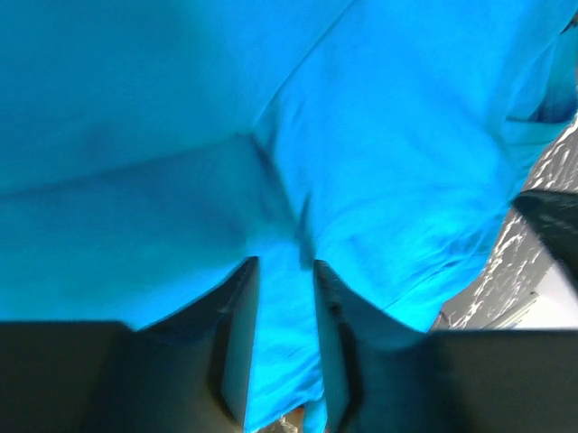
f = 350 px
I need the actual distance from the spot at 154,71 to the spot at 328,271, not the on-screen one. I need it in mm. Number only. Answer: 82
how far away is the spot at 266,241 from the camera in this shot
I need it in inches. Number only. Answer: 6.1
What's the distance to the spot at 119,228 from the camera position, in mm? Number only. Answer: 118
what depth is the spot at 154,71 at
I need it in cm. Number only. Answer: 9.8
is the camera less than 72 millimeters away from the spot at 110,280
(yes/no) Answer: no
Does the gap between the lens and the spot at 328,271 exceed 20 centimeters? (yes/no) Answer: no
